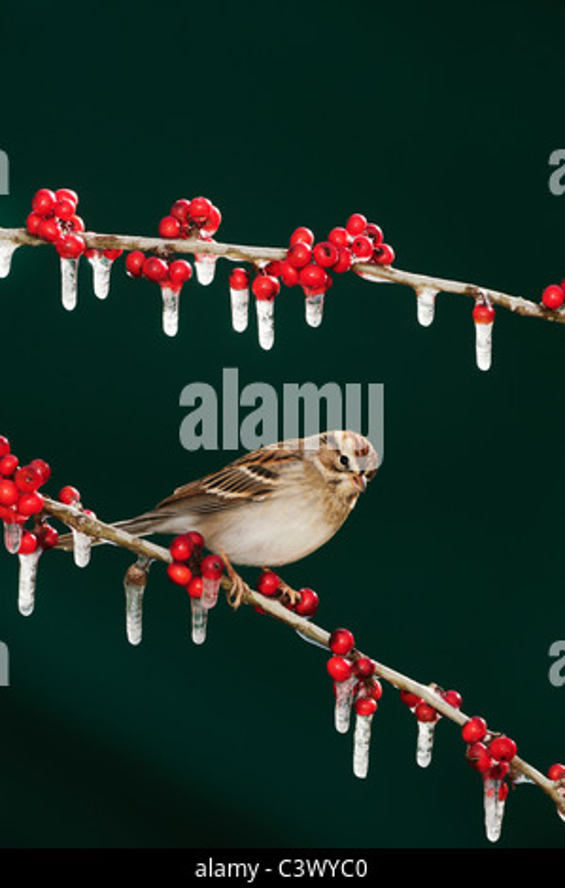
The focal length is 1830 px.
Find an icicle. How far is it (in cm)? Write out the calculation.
Pixel: (135, 599)
Edge pixels: (131, 643), (140, 558)
Size in the image = √((140 − 131)² + (643 − 558)²) = 85 px
Physical size ≈ 3.2 cm
Depth = focal length × physical size / size in the image = 1830 × 3.2 / 85 = 68.9 cm
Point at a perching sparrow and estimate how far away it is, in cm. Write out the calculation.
Pixel: (267, 499)
Edge pixels: (59, 545), (376, 465)
Size in the image = √((376 − 59)² + (545 − 465)²) = 327 px
Physical size ≈ 13.5 cm
Depth = focal length × physical size / size in the image = 1830 × 13.5 / 327 = 75.6 cm
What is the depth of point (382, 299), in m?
0.911
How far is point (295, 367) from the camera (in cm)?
88.1
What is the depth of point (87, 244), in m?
0.655
